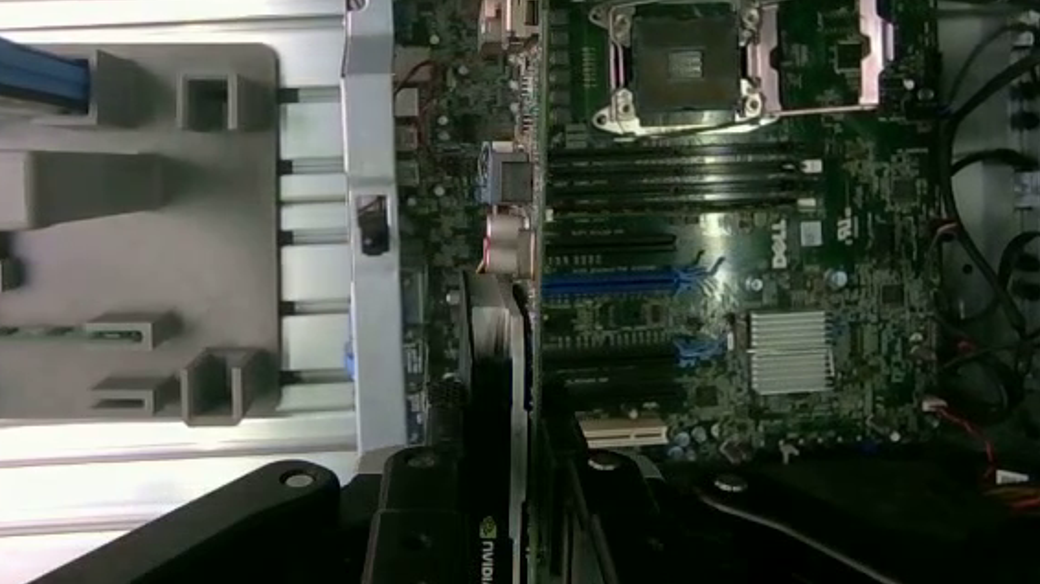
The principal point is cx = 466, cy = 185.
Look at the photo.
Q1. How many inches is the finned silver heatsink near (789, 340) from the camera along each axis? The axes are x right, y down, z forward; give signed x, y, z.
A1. 6.9, 3.4, 15.5

